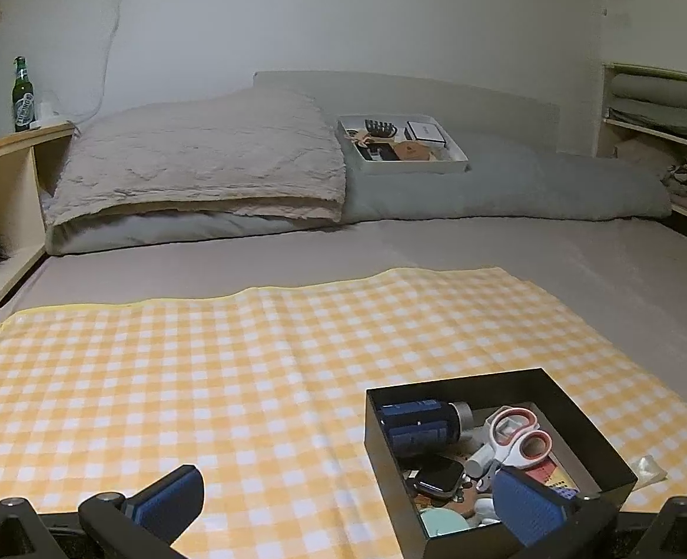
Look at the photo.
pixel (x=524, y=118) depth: 154.7 centimetres
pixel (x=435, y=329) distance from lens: 64.5 centimetres
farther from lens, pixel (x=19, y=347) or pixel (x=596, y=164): pixel (x=596, y=164)
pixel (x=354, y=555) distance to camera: 29.6 centimetres
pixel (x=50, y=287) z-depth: 73.8 centimetres
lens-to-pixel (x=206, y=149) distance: 96.5 centimetres
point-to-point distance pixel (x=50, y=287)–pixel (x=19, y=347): 24.6 centimetres
